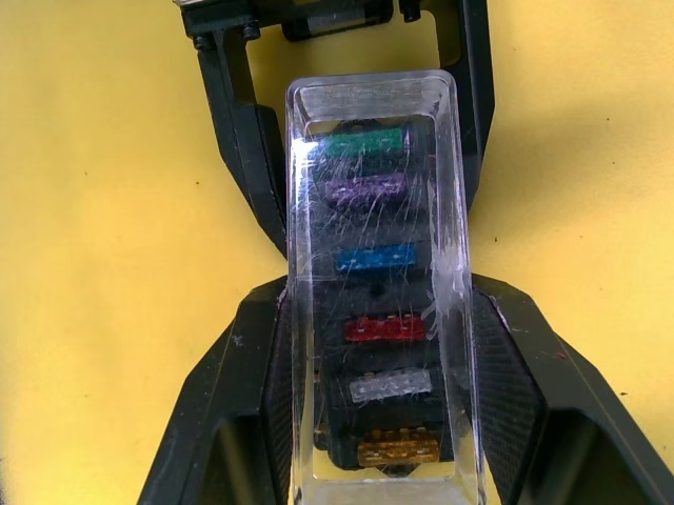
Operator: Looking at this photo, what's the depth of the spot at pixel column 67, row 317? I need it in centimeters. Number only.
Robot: 14.5
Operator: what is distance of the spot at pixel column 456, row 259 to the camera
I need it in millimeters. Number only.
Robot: 91
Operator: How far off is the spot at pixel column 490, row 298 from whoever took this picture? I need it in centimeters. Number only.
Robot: 7.8
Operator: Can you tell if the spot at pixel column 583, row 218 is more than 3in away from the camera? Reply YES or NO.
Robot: YES
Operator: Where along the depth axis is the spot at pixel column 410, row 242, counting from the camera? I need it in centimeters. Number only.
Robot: 9.4
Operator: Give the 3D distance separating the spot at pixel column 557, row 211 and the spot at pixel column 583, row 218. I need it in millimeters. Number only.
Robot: 8
